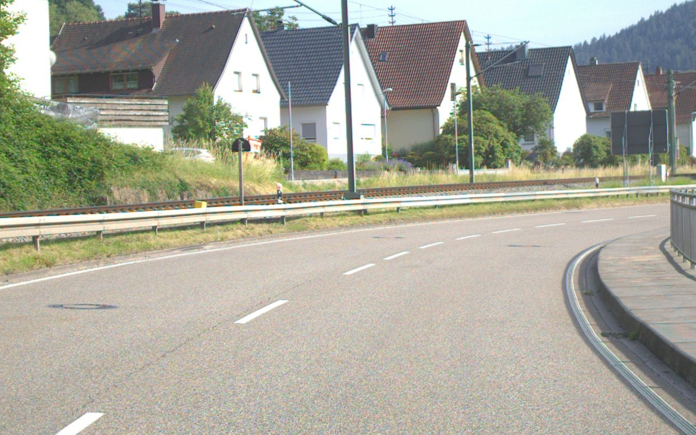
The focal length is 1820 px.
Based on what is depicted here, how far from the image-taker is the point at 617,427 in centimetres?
1172

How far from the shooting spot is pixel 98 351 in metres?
16.1

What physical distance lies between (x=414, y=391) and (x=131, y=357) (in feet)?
10.3

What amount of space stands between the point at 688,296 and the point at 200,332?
6.77 metres

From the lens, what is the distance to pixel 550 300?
24.2 meters

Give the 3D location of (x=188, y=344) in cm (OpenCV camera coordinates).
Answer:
(-148, 117, 1683)

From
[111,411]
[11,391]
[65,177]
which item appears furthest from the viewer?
[65,177]

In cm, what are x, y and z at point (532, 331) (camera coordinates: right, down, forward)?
(197, 120, 1937)

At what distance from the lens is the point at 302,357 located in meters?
16.1

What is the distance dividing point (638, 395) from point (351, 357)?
3.37 metres

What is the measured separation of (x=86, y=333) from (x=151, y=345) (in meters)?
1.26

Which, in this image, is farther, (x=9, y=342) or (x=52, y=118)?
(x=52, y=118)

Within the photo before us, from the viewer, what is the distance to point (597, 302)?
24.1 meters

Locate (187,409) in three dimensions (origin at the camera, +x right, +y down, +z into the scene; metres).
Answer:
(-1.08, 1.29, 12.28)

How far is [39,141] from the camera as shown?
5280 centimetres

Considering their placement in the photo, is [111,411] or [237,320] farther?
[237,320]

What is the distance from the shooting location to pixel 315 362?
15.6m

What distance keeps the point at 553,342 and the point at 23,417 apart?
7.61 m

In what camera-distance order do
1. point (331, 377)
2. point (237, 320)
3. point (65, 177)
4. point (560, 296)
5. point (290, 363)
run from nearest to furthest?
point (331, 377)
point (290, 363)
point (237, 320)
point (560, 296)
point (65, 177)

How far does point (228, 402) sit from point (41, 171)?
39.0 m

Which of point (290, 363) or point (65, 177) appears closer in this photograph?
point (290, 363)

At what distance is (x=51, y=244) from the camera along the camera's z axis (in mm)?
30011

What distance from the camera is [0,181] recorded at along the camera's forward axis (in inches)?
1931
